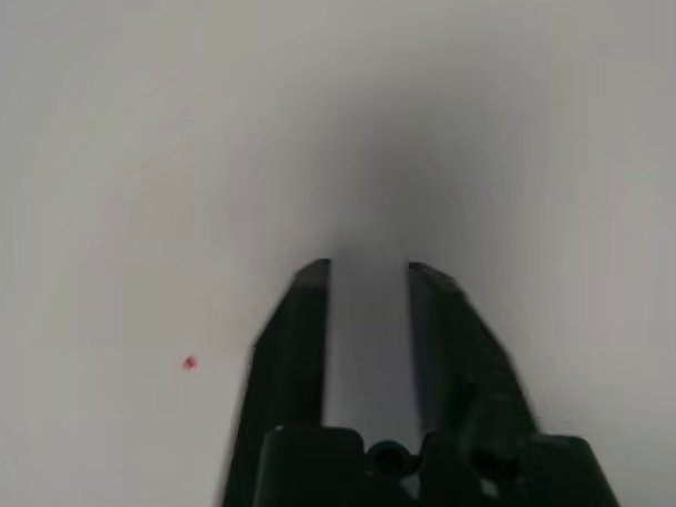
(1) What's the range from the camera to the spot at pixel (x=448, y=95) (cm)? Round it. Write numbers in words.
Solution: Thirteen centimetres
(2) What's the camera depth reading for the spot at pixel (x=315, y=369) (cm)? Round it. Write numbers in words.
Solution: Eight centimetres
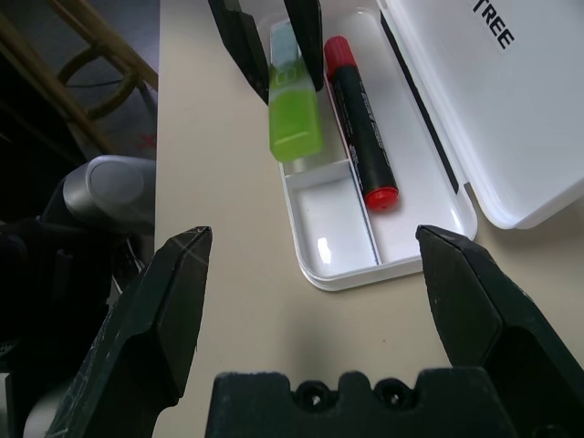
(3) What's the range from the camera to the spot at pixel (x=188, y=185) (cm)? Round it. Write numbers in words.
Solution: Twenty-three centimetres
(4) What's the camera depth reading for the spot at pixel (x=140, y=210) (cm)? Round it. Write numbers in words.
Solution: Forty-one centimetres
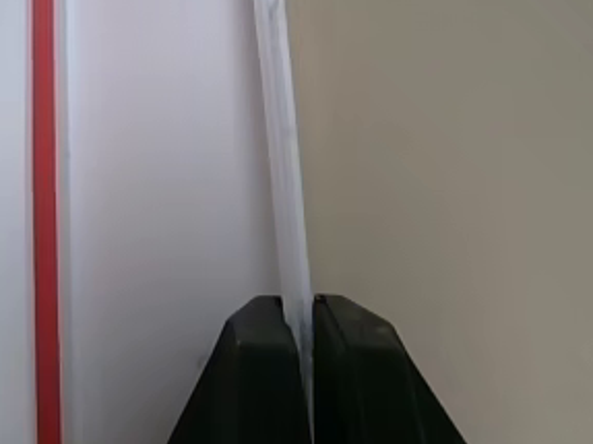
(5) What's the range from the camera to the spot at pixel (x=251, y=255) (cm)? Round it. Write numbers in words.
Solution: Thirteen centimetres
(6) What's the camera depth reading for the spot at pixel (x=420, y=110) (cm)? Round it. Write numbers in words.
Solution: Fourteen centimetres
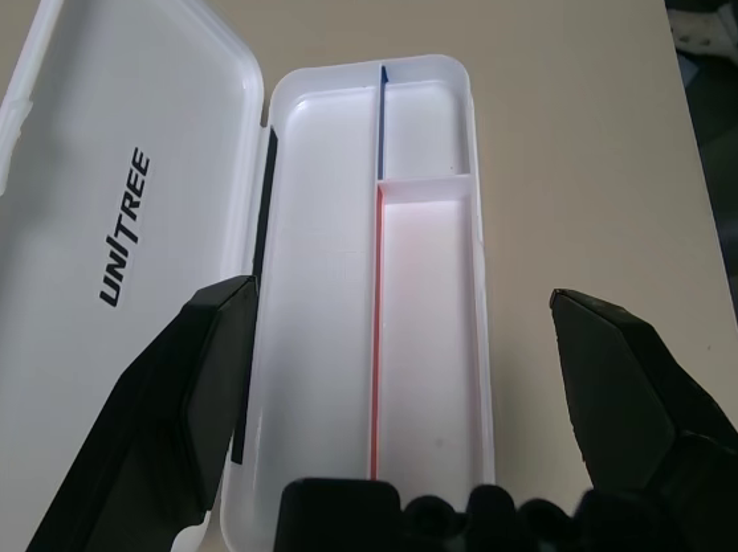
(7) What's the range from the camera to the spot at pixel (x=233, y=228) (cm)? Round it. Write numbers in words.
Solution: Twenty-one centimetres
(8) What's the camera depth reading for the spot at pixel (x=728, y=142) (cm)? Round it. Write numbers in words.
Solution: Thirty-six centimetres
